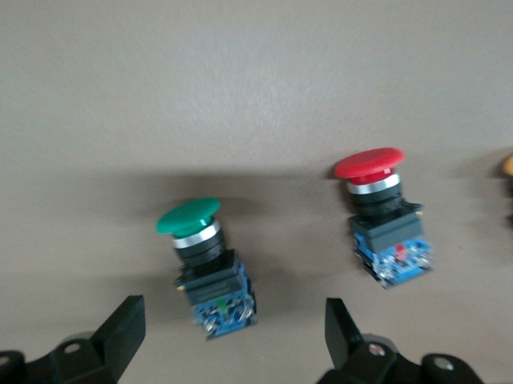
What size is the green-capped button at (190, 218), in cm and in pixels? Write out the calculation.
Real size ≈ 3.8 cm
Opposite edges: (158, 232), (220, 206)
Size in pixels = sqrt((220 - 158)^2 + (232 - 206)^2) = 67 px
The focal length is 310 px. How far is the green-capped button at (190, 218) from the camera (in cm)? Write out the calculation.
Depth = focal length * real size / size in pixels = 310 * 3.8 / 67 = 17.6 cm
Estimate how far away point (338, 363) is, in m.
0.122
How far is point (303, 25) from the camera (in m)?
0.187
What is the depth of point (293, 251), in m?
0.209
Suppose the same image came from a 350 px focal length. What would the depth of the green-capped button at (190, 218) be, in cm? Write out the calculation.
Depth = focal length * real size / size in pixels = 350 * 3.8 / 67 = 19.9 cm
